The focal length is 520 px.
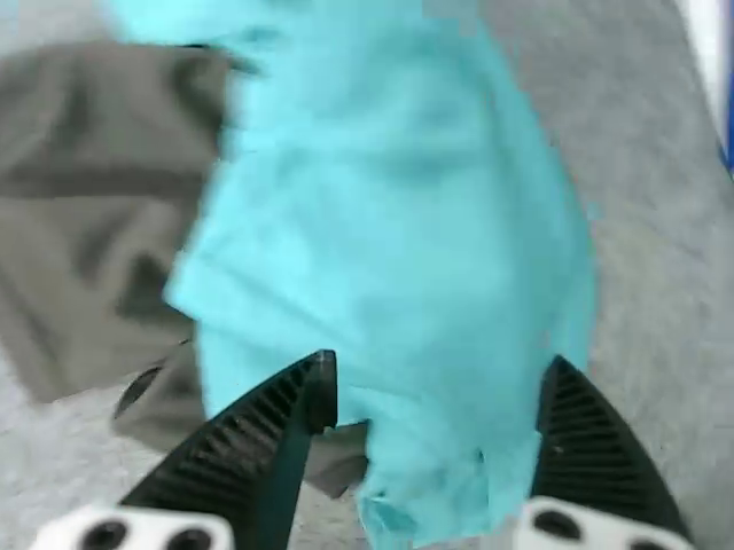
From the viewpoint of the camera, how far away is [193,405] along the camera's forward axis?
0.253m

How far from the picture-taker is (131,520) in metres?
0.073

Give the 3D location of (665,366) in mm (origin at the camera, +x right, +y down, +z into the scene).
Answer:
(155, 49, 263)

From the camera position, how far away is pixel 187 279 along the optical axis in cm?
23.9

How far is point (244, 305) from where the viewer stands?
9.27 inches

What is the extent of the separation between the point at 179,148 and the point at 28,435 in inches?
6.31

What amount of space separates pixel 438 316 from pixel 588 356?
8.7 cm

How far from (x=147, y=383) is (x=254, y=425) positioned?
0.175m

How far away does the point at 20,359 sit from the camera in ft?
0.817

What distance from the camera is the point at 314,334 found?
233 mm

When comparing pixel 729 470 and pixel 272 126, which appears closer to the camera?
pixel 272 126

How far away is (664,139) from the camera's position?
241mm

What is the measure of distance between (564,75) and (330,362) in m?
0.184

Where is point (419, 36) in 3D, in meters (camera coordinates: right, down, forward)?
(0.027, -0.100, 0.225)

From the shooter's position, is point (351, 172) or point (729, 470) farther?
point (729, 470)

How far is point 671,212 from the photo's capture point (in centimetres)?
24.7

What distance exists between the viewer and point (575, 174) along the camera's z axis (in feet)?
0.795

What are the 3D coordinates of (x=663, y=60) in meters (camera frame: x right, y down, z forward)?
(0.138, -0.094, 0.234)

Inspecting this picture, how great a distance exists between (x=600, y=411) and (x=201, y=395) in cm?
19.7
